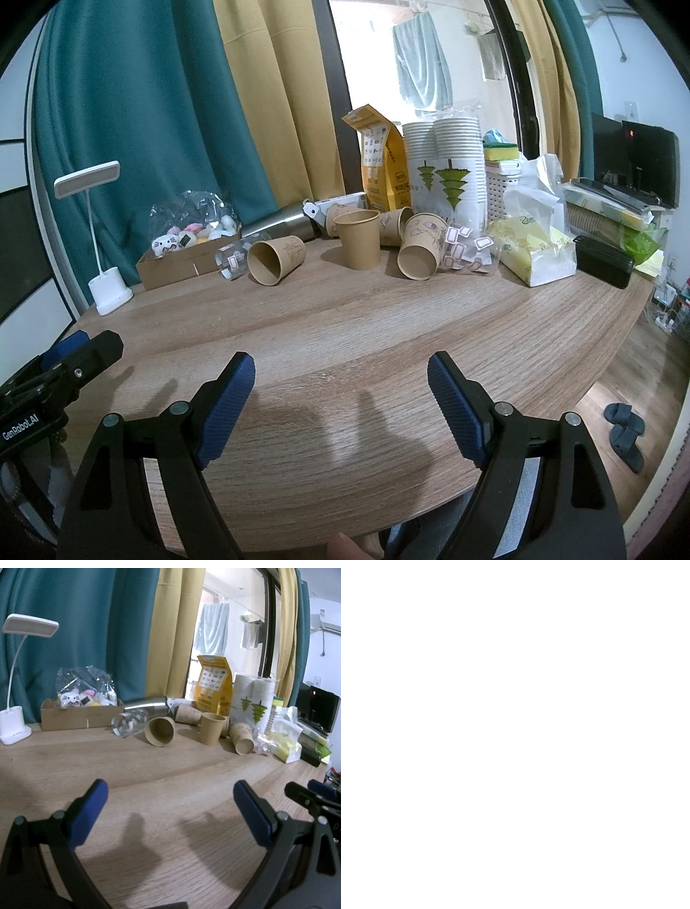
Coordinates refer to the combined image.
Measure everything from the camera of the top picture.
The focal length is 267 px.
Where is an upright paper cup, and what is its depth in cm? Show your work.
Location: (358, 239)
Edges: (339, 239), (379, 238)
Size in pixels = √((379 − 339)² + (239 − 238)²) = 40 px
Physical size ≈ 5.8 cm
Depth = focal length × physical size ÷ size in pixels = 267 × 5.8 ÷ 40 = 38.7 cm
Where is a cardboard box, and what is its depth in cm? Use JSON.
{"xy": [190, 263], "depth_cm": 50.0}
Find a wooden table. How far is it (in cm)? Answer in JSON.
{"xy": [345, 327], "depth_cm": 28.6}
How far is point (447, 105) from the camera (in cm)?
116.5
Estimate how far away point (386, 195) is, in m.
0.466
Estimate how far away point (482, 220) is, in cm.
34.9
